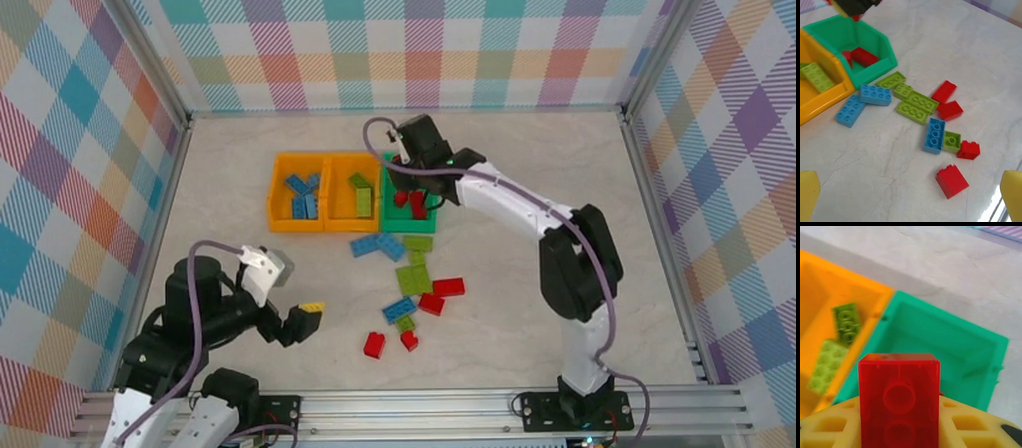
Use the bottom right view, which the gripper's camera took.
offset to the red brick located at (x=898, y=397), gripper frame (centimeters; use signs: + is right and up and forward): [-0.1, 2.7, -2.1]
